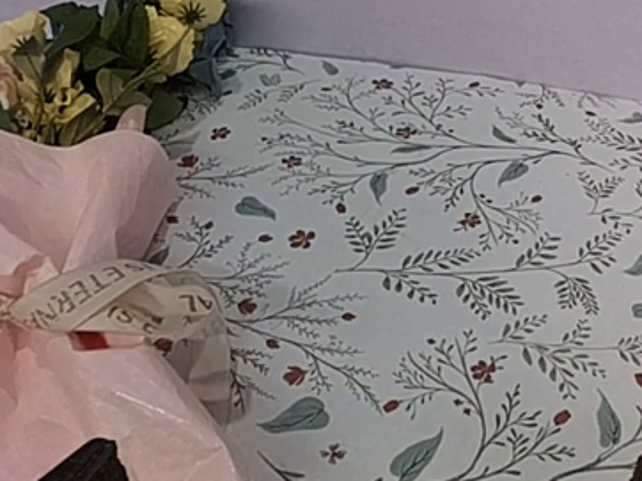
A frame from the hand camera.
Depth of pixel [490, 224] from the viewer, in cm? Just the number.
37.4
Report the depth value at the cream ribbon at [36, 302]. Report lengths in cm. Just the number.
24.6
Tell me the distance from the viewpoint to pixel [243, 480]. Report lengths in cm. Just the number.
22.1
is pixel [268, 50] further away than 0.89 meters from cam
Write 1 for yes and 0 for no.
0
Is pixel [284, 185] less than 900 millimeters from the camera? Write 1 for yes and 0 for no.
1
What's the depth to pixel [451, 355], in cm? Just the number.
30.9
